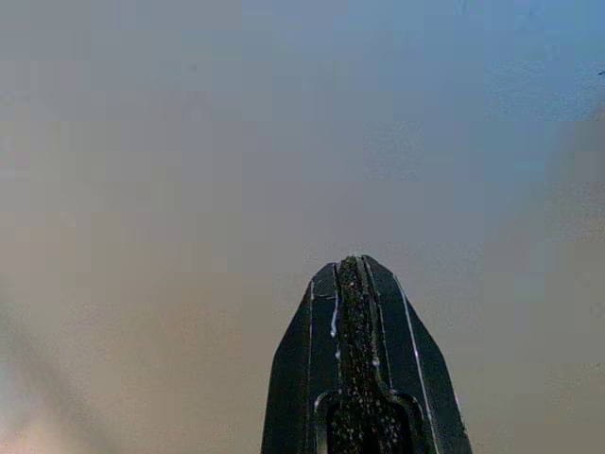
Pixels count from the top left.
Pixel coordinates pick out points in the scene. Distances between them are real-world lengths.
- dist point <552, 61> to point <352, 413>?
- Roughly 187 mm.
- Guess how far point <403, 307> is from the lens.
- Close to 79 mm.
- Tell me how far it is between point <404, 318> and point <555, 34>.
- Best guess: 165 mm.
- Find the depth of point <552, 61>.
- That's 174 mm.
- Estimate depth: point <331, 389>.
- Roughly 67 mm.
